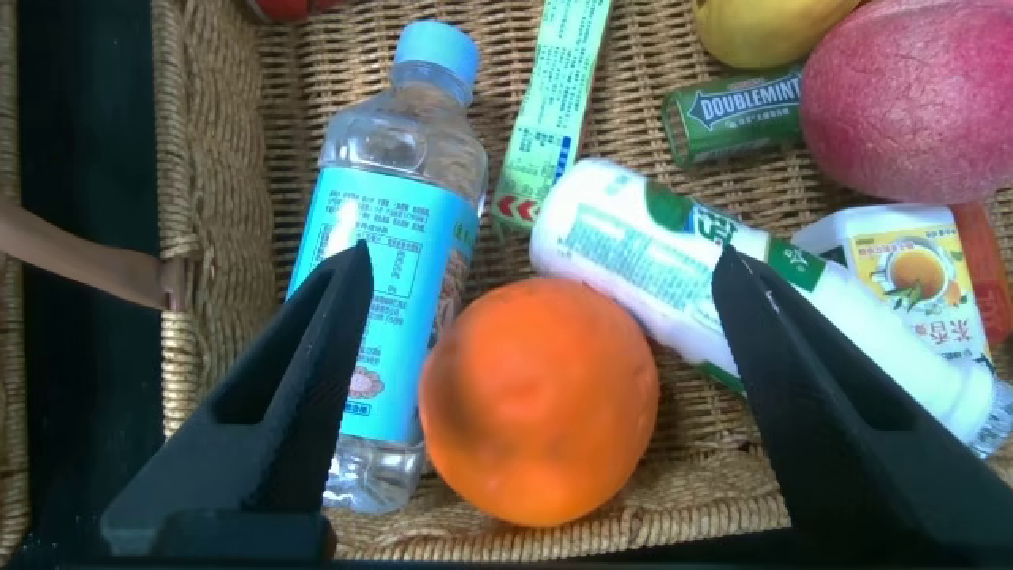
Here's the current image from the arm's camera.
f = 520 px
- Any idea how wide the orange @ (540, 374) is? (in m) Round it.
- ~0.07 m.
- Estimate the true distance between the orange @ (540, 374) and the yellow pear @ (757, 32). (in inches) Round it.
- ~6 in.
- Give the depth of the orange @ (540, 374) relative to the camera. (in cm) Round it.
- ~15 cm.
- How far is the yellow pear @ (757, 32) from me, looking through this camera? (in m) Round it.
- ~0.19 m.
